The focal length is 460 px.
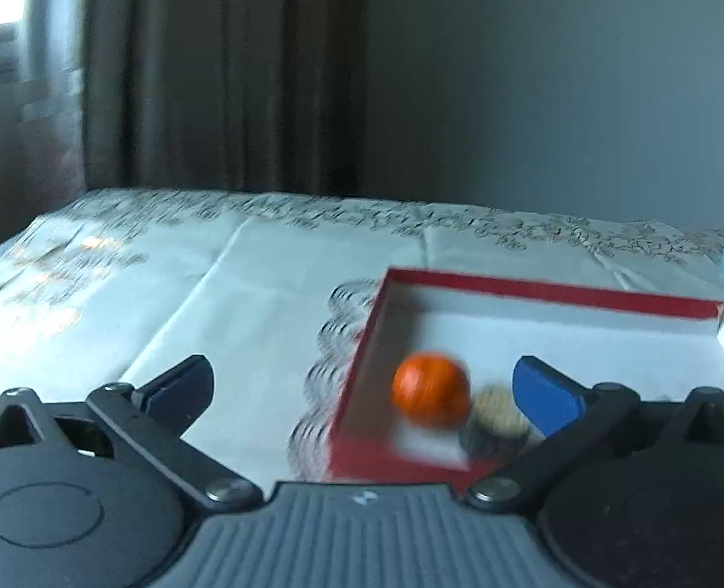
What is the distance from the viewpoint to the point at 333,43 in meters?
1.068

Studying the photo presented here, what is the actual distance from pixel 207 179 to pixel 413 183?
62.8cm

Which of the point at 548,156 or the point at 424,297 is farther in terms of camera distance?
the point at 548,156

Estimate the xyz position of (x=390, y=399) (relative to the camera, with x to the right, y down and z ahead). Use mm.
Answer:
(17, 63, 265)

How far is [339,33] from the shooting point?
1079 mm

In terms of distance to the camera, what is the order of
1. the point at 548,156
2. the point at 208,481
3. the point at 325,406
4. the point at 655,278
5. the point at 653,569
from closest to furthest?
the point at 653,569 → the point at 208,481 → the point at 325,406 → the point at 655,278 → the point at 548,156

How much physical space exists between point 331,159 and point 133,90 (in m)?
0.688

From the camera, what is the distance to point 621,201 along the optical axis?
3.386 ft

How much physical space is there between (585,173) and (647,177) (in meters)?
0.173

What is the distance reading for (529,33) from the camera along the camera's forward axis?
950 millimetres

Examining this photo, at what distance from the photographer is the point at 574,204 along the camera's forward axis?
108.8 cm

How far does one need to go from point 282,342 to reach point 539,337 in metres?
0.188

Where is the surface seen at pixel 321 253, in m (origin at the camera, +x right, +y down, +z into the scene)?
(-0.039, -0.039, 0.438)

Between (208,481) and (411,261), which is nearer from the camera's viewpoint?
(208,481)

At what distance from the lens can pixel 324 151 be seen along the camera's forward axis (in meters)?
1.185

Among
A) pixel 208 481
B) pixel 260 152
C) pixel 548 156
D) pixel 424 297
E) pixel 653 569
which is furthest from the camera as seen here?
pixel 548 156

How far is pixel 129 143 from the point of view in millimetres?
637

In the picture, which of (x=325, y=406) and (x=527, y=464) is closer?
(x=527, y=464)

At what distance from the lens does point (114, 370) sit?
0.264m

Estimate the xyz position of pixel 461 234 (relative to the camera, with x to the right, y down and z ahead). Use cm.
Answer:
(11.2, -6.7, 50.2)

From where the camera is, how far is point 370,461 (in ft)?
0.653

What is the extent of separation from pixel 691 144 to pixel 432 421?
110.5cm

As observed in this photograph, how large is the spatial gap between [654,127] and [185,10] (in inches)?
42.36
